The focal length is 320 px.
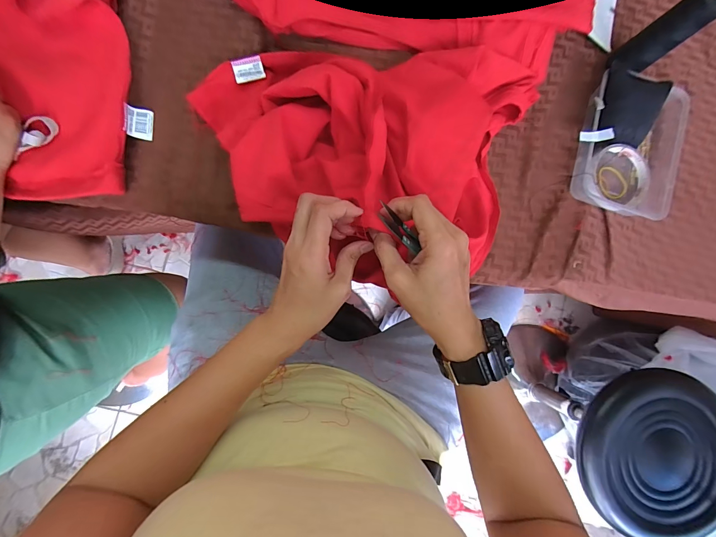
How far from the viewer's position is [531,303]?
42.16 inches

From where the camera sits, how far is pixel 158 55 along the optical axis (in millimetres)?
370

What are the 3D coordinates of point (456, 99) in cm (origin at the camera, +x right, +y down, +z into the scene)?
(10.9, -18.6, 35.8)

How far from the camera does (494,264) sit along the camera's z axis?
16.47 inches

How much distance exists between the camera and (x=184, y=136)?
36.6 centimetres

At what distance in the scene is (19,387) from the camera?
430 mm

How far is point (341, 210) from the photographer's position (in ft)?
0.939

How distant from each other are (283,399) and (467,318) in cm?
24.2

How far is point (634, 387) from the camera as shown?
60.8 centimetres

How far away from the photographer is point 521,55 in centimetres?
38.9

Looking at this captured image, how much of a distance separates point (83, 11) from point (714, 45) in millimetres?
792

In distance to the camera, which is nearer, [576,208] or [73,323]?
[576,208]

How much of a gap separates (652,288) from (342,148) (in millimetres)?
449

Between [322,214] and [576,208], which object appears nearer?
[322,214]

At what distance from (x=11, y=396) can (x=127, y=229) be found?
0.278m

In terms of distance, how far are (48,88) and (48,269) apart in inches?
35.41

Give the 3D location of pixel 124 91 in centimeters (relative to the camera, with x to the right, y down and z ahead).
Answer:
(-24.9, -18.9, 34.5)

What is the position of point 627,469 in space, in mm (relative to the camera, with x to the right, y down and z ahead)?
(510, 382, 613)

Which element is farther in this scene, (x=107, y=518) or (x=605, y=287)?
(x=605, y=287)

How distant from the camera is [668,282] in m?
0.436

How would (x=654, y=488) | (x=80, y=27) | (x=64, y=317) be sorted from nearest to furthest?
(x=80, y=27) → (x=64, y=317) → (x=654, y=488)

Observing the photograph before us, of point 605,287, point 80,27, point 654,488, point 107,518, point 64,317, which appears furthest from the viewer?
point 654,488

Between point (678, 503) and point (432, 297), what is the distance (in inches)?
29.89
